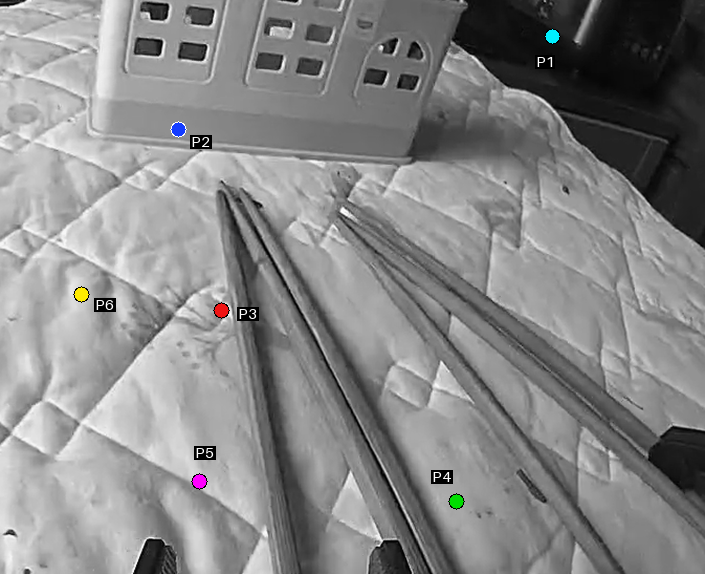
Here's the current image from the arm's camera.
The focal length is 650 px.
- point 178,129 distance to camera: 32 cm
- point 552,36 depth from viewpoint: 100 cm
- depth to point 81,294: 22 cm
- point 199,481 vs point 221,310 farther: Point 221,310
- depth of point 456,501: 19 cm
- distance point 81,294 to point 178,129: 14 cm
